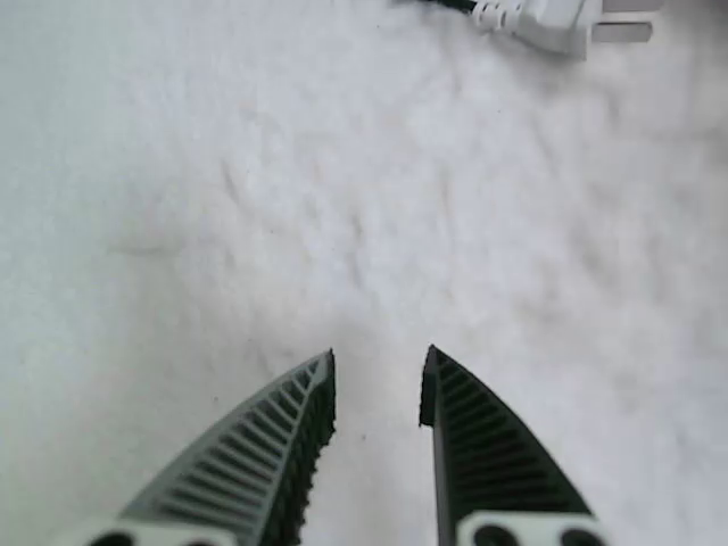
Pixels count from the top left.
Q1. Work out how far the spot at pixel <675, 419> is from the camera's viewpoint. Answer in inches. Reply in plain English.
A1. 5 in.

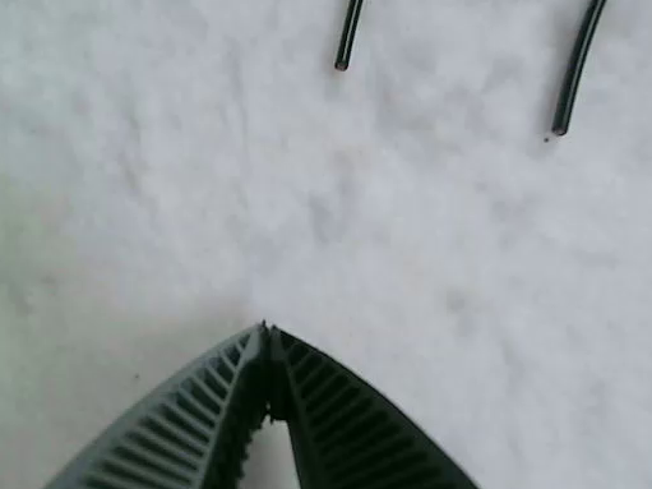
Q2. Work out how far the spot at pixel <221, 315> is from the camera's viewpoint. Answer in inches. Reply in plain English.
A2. 5 in.

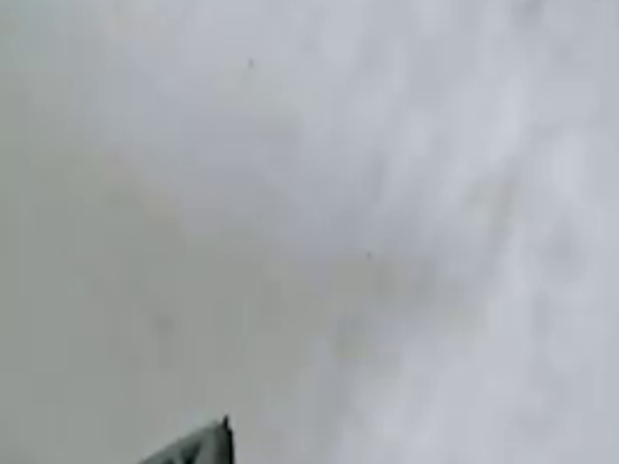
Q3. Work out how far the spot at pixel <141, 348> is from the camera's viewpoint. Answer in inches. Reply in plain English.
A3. 6 in.

